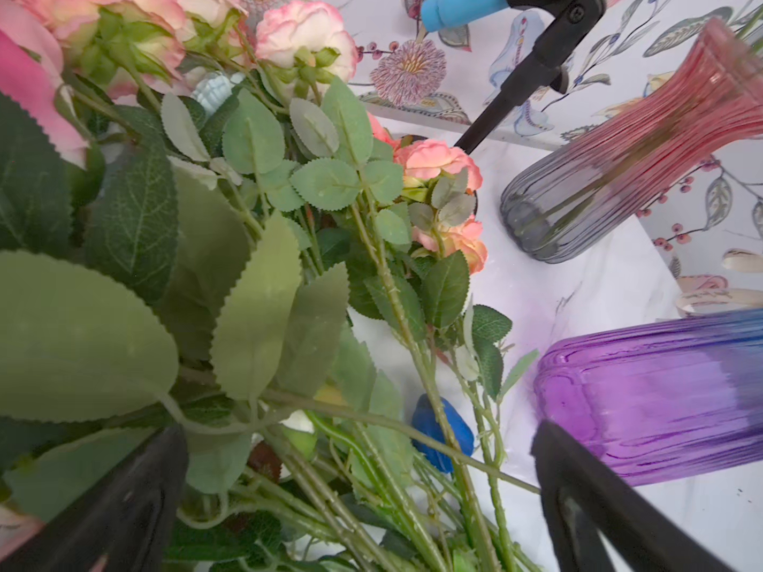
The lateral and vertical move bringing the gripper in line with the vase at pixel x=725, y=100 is 25.4 cm to the right and 5.8 cm up.
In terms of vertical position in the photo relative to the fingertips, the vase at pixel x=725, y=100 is further up.
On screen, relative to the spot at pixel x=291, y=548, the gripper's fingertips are higher.
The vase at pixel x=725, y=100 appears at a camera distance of 25.0 cm.
